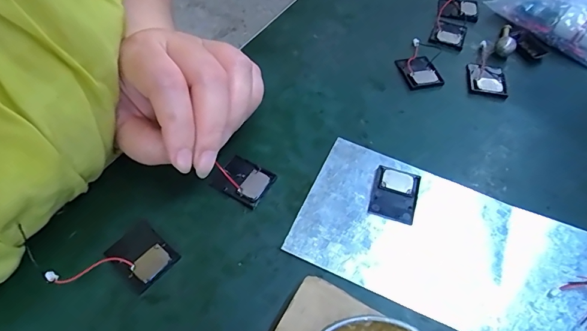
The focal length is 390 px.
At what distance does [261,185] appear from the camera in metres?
0.219

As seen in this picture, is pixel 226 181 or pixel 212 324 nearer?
pixel 212 324

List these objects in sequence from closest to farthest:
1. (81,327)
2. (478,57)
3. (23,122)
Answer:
(23,122)
(81,327)
(478,57)

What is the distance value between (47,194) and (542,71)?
12.67 inches

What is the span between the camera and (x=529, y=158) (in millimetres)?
240

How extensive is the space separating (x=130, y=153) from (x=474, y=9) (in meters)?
0.286

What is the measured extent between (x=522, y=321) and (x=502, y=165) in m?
0.091

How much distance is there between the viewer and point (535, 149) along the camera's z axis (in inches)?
9.62

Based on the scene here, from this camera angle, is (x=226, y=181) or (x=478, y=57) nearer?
(x=226, y=181)

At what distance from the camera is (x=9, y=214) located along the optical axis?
160mm

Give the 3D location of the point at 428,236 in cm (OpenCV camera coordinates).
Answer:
(7.1, 3.8, 20.7)

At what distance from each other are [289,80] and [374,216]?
4.56 inches

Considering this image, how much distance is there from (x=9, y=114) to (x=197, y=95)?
73 millimetres

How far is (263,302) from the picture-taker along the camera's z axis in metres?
0.187

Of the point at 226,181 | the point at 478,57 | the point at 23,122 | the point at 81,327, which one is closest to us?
the point at 23,122

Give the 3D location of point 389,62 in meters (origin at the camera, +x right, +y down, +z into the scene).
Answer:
(0.071, -0.075, 0.287)

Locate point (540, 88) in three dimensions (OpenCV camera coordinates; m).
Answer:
(0.176, -0.055, 0.279)

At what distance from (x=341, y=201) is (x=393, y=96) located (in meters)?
0.094

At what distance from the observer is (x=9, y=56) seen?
0.490ft

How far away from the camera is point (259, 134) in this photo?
9.55 inches

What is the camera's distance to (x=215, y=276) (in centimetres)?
19.3

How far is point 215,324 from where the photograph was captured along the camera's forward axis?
0.180 m

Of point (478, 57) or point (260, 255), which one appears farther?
point (478, 57)
